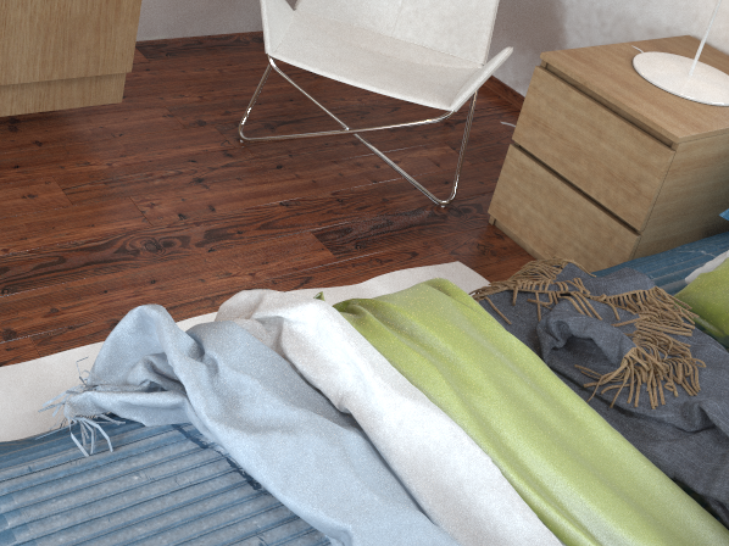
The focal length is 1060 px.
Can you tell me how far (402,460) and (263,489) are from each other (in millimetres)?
204

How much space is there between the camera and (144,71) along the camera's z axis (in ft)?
10.5

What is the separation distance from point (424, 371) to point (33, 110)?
54.8 inches

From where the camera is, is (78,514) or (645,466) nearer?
(78,514)

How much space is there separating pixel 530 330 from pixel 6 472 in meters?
0.98

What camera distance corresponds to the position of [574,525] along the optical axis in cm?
157

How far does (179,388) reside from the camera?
5.46 ft

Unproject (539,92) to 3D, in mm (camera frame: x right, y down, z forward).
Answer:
(438, -451, 2671)

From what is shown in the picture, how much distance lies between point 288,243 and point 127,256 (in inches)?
16.1

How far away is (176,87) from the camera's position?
10.4 ft

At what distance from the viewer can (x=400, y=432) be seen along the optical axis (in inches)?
64.3

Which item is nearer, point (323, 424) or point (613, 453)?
point (323, 424)

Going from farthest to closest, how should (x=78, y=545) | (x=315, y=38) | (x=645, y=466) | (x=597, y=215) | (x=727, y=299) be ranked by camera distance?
(x=315, y=38)
(x=597, y=215)
(x=727, y=299)
(x=645, y=466)
(x=78, y=545)

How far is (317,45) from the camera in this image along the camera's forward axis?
2.90 metres

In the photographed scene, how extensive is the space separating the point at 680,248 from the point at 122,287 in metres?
1.30

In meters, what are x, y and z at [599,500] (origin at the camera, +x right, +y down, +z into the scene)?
(0.33, 0.31, 1.63)

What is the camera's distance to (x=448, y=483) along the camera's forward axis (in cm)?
162

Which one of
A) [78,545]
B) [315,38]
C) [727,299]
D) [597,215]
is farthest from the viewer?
[315,38]

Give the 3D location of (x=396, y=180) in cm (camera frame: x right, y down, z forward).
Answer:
(9, -26, 301)

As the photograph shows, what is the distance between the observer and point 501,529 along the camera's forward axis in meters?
1.58

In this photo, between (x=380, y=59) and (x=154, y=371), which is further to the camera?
(x=380, y=59)

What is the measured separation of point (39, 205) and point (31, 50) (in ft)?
1.22

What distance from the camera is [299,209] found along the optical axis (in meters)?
2.77
